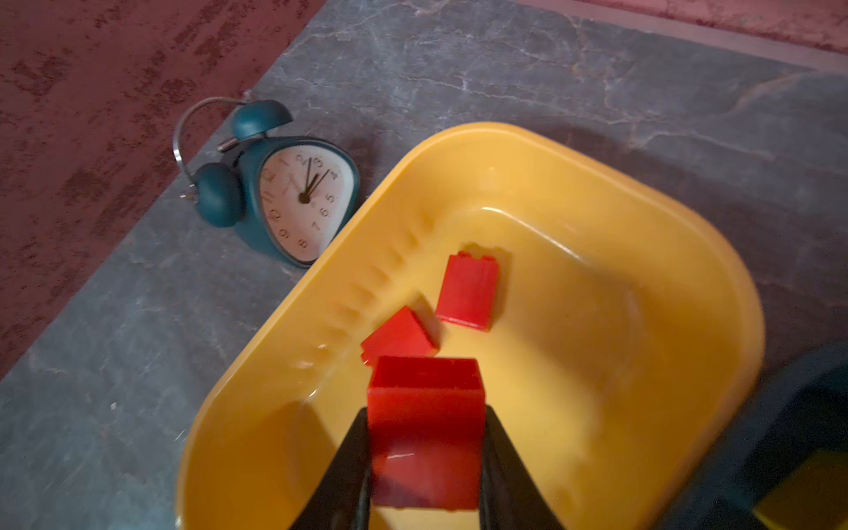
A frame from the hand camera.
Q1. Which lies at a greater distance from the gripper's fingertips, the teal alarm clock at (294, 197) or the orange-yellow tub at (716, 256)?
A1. the teal alarm clock

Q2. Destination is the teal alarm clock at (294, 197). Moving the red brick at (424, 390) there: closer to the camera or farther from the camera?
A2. farther

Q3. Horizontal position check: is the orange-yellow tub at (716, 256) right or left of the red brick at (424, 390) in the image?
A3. right

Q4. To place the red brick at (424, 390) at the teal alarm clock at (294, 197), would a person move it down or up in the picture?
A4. up

